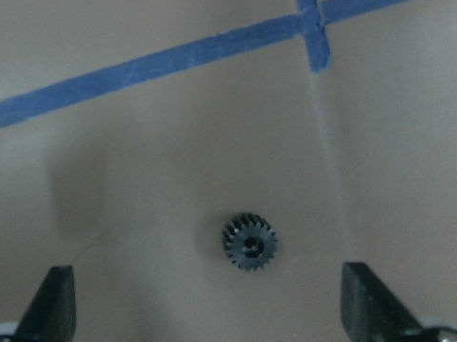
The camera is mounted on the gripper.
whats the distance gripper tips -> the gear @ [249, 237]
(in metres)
0.031 m

